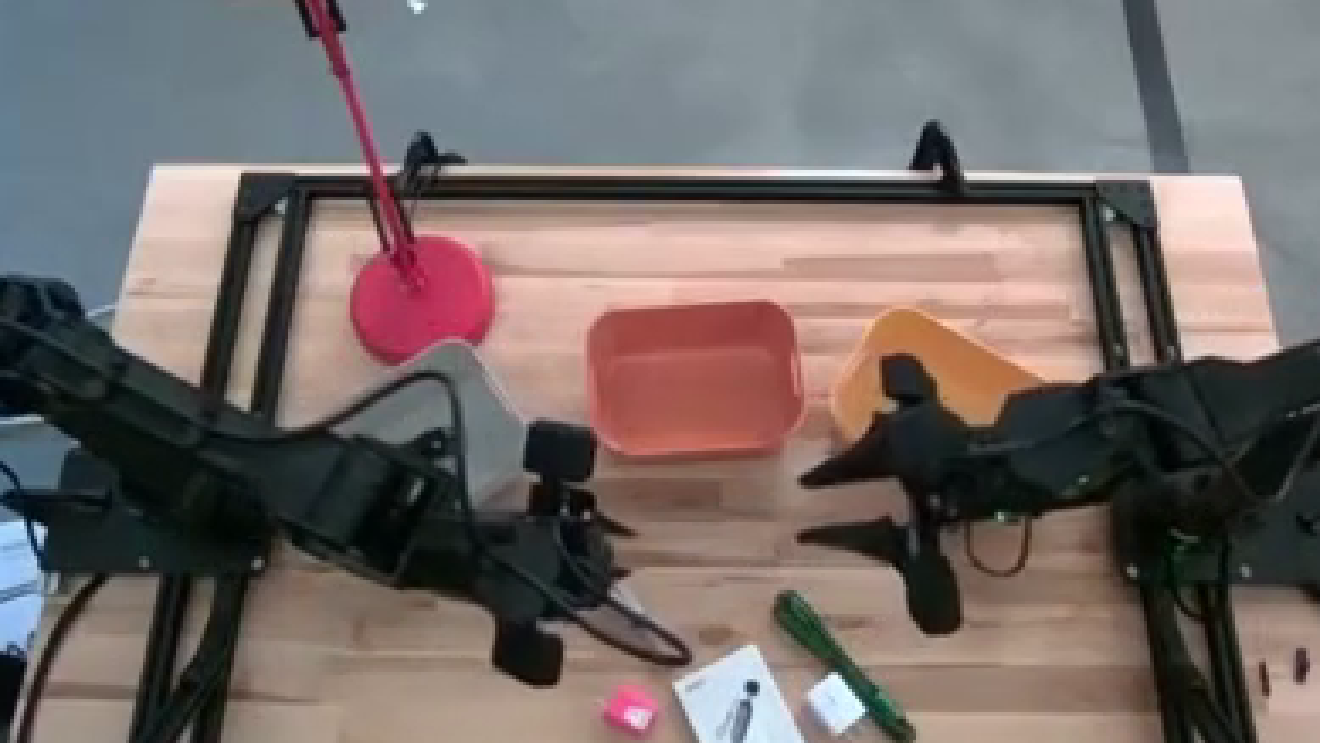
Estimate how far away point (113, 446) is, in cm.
80.7
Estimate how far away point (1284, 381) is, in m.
0.666
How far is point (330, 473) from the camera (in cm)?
66.2
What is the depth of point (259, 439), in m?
0.661
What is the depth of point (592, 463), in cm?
77.6
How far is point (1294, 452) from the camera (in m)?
0.843
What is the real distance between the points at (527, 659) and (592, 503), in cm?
11.8
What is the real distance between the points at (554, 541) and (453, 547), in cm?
10.6
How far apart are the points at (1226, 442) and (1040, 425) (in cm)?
13.0
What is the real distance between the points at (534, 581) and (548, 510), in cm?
12.6
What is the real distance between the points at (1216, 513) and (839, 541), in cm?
36.9
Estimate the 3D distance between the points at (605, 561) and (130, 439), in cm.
38.6
